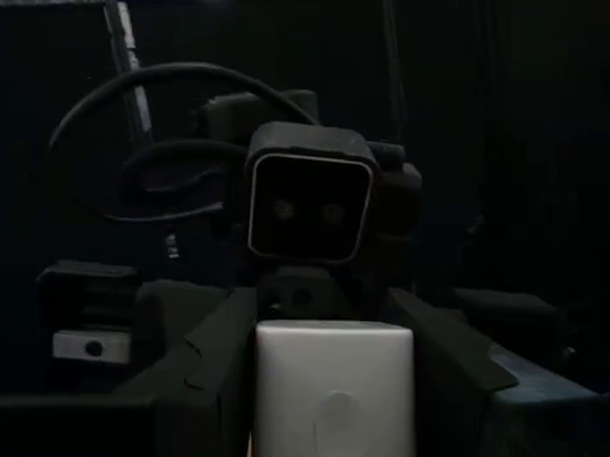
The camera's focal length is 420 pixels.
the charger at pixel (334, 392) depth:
3.0 inches
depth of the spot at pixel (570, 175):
23.9 inches
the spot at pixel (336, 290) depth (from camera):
6.4 inches
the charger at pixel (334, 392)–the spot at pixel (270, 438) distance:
0.6 inches
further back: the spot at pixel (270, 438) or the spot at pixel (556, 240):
The spot at pixel (556, 240)
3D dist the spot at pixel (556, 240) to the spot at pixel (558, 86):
8.4 inches
